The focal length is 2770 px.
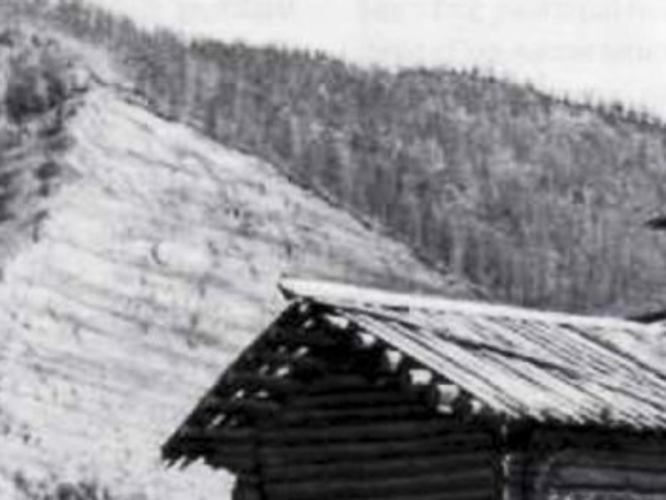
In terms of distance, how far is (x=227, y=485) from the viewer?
216ft

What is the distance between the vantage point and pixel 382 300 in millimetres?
30568

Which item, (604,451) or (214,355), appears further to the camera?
(214,355)

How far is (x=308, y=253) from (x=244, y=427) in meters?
45.7

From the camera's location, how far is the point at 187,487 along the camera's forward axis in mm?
65542

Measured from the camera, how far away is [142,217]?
247ft

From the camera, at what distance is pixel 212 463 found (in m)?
32.3

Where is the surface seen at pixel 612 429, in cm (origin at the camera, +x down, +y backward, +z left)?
(185, -2856, -288)

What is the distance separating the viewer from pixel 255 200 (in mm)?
78651

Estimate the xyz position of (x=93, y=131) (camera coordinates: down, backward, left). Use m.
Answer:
(-3.32, -77.54, 6.69)

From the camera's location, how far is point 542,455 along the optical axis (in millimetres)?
28716

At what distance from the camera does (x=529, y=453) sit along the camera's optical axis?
2866 cm

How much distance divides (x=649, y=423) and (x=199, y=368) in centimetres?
4315

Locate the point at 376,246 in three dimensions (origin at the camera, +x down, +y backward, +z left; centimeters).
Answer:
(-11, -7952, -125)

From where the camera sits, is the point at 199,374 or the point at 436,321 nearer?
the point at 436,321

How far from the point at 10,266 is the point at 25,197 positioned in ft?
13.4

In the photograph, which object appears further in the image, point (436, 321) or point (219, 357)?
point (219, 357)

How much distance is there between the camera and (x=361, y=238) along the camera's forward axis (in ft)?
260

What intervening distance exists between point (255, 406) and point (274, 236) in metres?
46.4

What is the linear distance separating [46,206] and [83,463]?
10.9 meters

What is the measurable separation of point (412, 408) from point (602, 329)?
4.29m
